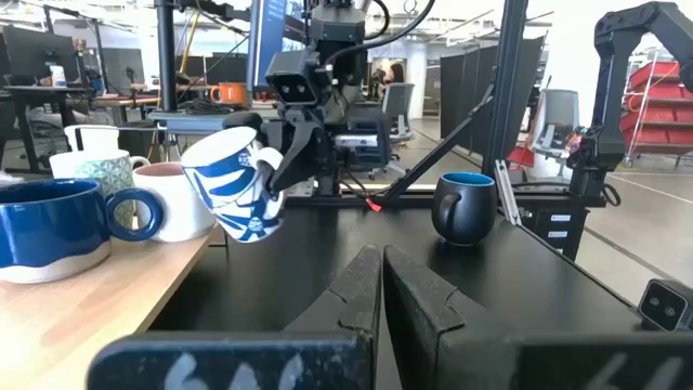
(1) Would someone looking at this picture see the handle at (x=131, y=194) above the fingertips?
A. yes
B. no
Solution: A
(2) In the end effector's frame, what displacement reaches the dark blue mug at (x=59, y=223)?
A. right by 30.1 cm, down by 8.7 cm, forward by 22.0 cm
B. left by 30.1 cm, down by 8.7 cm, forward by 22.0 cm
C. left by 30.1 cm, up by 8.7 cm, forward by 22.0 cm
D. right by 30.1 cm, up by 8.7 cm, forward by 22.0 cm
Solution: B
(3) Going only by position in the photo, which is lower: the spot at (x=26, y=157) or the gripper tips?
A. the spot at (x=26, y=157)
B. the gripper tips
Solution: B
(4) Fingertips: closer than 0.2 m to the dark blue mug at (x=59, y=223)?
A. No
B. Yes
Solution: A
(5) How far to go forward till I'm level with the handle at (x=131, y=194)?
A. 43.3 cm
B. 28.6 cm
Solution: B
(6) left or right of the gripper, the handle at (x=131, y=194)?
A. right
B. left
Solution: B
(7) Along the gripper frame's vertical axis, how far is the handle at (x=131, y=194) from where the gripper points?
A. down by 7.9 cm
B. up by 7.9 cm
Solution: A
